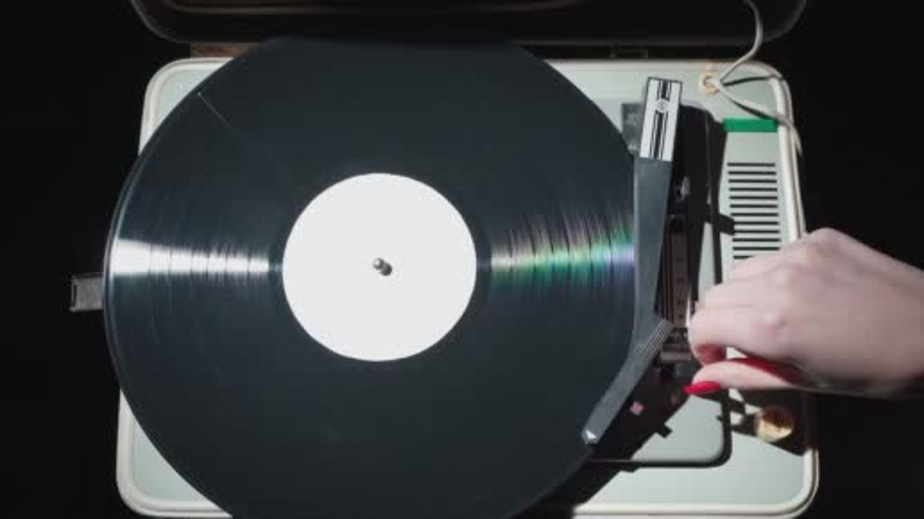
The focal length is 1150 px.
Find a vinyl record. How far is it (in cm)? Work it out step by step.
Position in the image: (373, 287)
Edge pixels: (133, 408), (631, 161)
Span in the image = sqrt((631 - 133)^2 + (408 - 161)^2) = 556 px
True span: about 29.1 cm
Distance = focal length * true span / span in the image = 1150 * 29.1 / 556 = 60.2 cm
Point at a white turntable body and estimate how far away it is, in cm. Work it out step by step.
Position in the image: (697, 428)
Edge pixels: (122, 401), (799, 235)
Span in the image = sqrt((799 - 122)^2 + (401 - 235)^2) = 697 px
True span: about 36.4 cm
Distance = focal length * true span / span in the image = 1150 * 36.4 / 697 = 60.1 cm
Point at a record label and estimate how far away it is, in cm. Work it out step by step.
Position in the image: (378, 267)
Edge pixels: (285, 290), (473, 246)
Span in the image = sqrt((473 - 285)^2 + (290 - 246)^2) = 193 px
True span: about 10.7 cm
Distance = focal length * true span / span in the image = 1150 * 10.7 / 193 = 63.8 cm
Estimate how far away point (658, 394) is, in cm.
59.2
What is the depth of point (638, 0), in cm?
68.7
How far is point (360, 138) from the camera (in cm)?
61.4
